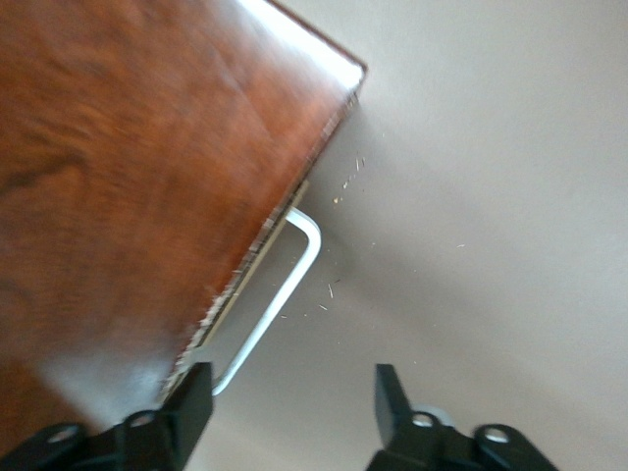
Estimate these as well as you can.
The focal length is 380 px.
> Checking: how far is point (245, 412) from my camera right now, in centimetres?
49.6
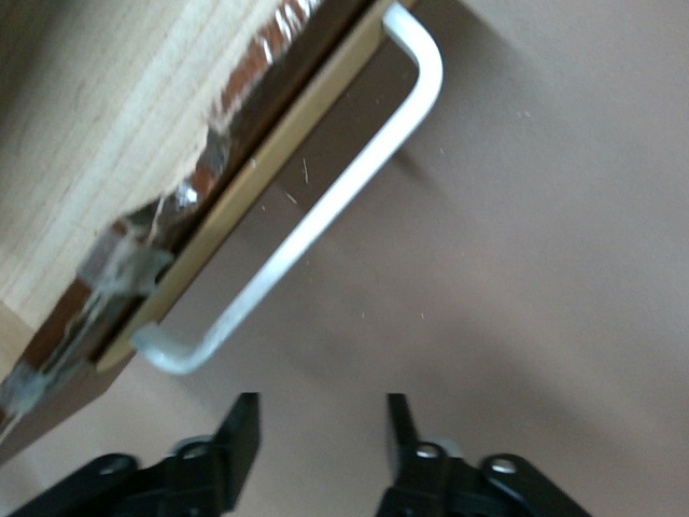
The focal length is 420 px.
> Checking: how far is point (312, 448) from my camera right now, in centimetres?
34.8
